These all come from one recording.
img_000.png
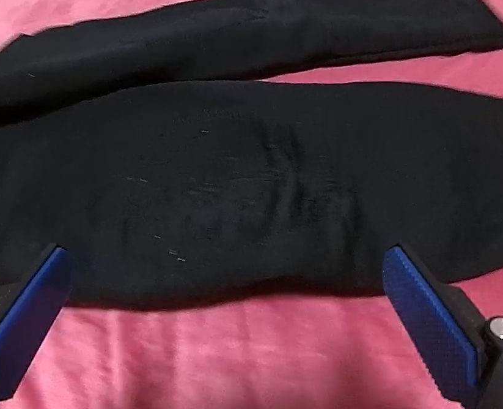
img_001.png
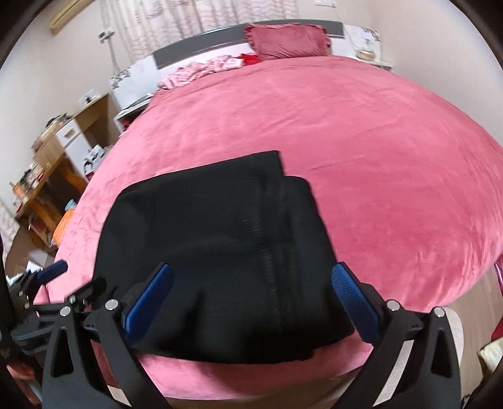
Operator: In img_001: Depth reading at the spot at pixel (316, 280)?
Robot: 5.7 inches.
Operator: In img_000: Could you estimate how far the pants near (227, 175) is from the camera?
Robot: 10.4 inches.
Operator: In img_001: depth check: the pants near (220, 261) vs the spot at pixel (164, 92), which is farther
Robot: The spot at pixel (164, 92).
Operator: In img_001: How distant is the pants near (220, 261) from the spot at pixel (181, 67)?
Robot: 72.9 inches.
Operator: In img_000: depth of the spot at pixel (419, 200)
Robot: 9.6 inches.
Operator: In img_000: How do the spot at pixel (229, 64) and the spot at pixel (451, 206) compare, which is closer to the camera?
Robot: The spot at pixel (451, 206).
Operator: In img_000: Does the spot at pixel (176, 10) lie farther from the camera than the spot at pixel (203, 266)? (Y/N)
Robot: Y.
